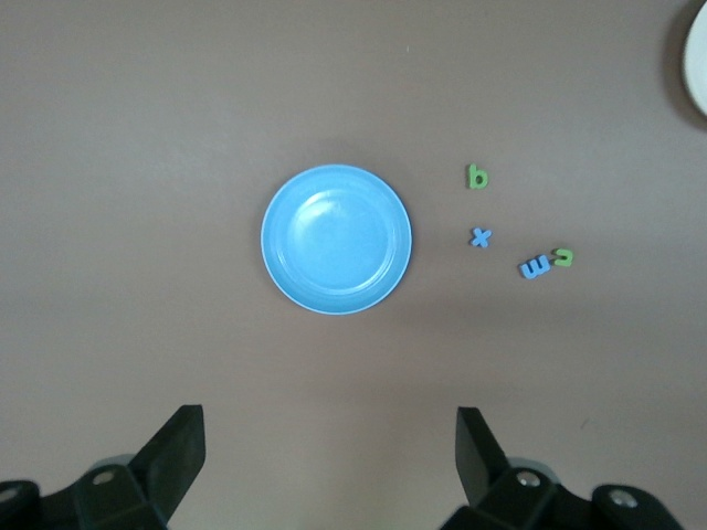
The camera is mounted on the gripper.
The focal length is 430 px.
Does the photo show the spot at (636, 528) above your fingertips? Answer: No.
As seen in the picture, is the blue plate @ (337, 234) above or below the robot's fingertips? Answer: Above.
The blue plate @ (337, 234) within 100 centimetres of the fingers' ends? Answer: Yes.
